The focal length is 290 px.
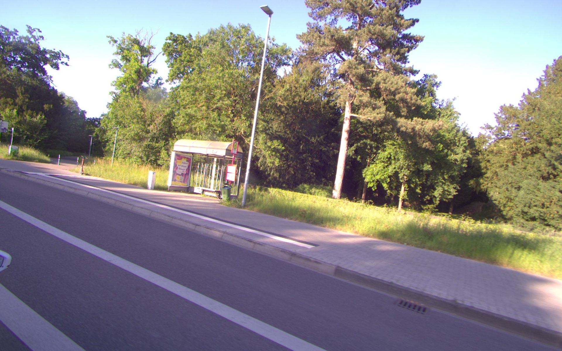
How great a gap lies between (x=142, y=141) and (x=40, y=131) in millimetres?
29241

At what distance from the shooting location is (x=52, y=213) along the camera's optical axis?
23.9 feet

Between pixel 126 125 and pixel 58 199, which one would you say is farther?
pixel 126 125

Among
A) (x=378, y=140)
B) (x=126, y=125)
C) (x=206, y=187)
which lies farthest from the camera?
(x=378, y=140)

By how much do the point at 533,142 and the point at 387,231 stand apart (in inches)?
1216

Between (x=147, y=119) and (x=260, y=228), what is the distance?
26.3m

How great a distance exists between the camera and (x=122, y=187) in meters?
15.5

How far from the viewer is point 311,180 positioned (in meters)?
38.7

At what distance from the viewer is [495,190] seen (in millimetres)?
33024

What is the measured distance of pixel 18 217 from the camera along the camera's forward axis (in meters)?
6.36

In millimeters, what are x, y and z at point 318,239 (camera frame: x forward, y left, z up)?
(8035, -1021, -1510)

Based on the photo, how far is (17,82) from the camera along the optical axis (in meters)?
47.3

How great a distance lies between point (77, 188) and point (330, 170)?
3273 centimetres

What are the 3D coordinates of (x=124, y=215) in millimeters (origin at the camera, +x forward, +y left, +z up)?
(8425, 4596, -894)

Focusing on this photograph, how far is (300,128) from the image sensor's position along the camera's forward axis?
39.8 metres

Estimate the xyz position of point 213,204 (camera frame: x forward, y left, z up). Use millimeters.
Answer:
(13071, 3119, -940)

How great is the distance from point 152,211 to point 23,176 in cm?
1064

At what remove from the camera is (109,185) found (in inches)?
620

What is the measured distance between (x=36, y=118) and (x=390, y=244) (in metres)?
57.9

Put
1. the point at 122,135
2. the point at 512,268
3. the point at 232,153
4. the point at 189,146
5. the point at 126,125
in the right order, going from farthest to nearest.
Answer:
the point at 126,125
the point at 122,135
the point at 189,146
the point at 232,153
the point at 512,268

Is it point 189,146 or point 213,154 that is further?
point 189,146

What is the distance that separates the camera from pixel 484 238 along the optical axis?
30.2 ft

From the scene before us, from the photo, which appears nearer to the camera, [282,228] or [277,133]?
[282,228]
